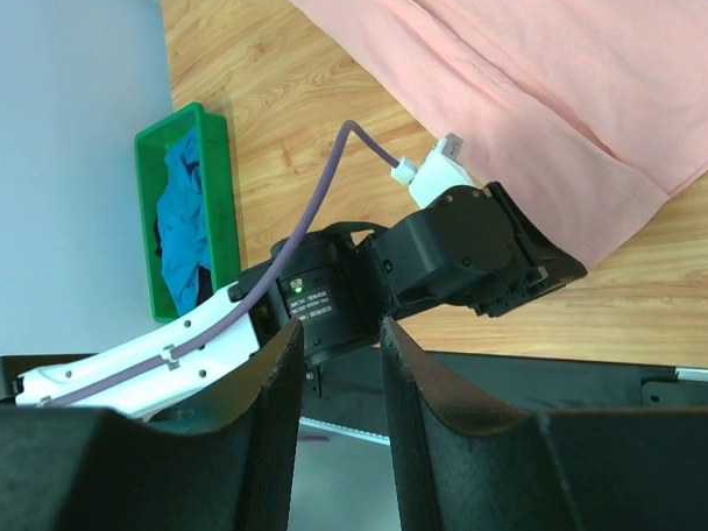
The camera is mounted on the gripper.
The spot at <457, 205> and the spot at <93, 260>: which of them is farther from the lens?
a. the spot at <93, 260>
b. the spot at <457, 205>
a
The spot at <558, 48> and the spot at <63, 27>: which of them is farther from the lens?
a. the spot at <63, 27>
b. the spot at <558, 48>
a
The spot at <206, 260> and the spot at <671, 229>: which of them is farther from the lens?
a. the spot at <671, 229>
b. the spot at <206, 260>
b
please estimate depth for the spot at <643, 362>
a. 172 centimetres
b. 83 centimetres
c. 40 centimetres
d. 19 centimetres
c
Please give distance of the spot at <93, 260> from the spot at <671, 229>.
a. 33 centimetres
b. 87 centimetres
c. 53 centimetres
b
